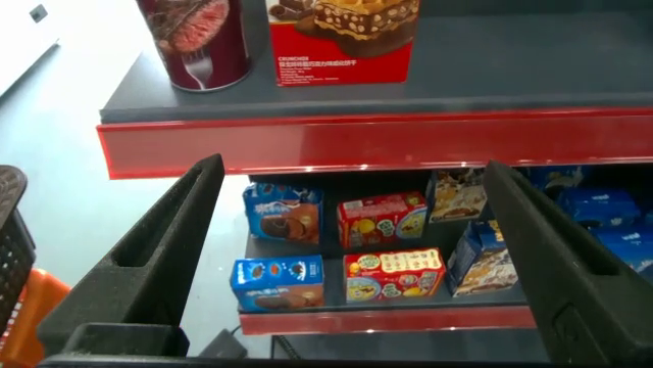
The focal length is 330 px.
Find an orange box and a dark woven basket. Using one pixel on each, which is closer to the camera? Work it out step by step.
Orange box: at (386, 275), depth ≈ 49.5 cm
Dark woven basket: at (16, 244), depth ≈ 28.5 cm
Comparison: 28.5 < 49.5
Answer: dark woven basket
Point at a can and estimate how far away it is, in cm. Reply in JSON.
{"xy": [196, 26], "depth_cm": 21.4}
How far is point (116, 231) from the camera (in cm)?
145.1
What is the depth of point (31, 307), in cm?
29.6
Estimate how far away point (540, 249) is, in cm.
9.3
